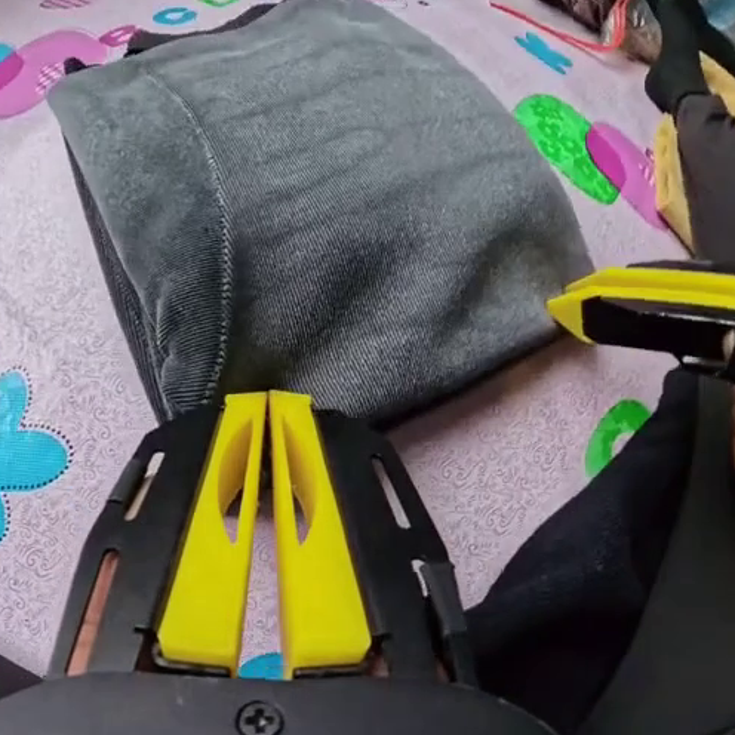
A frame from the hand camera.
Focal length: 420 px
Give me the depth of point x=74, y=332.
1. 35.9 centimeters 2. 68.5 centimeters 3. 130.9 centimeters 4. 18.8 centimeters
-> 4.
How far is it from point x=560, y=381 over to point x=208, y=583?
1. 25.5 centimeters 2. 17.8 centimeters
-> 1.
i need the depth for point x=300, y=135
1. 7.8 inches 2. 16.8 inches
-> 1.
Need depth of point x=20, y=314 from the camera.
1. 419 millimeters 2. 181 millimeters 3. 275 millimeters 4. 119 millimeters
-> 2.
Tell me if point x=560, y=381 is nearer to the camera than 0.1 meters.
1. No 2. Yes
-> 1.
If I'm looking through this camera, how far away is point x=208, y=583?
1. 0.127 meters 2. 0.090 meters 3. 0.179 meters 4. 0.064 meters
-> 4.
